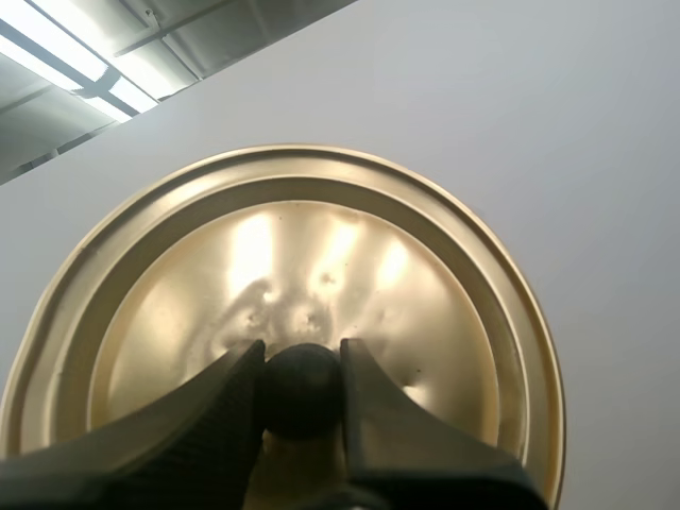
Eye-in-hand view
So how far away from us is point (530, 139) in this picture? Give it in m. Roughly 0.273 meters from the viewpoint.
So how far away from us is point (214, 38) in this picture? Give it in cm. 278.6 centimeters or so.
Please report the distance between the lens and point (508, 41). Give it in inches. I'd say 11.5 inches.
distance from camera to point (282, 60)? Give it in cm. Close to 29.7 centimeters.
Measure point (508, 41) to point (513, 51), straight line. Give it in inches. About 0.3 inches.
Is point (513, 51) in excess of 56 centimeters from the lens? Nope.
